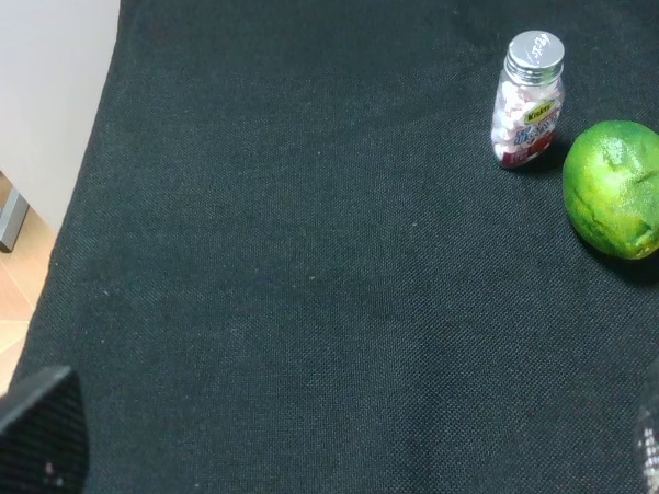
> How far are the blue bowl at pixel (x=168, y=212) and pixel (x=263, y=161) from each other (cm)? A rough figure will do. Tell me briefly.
I can't see the blue bowl here.
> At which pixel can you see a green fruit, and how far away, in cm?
(x=622, y=188), 35 cm
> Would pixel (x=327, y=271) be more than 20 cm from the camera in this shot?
Yes.
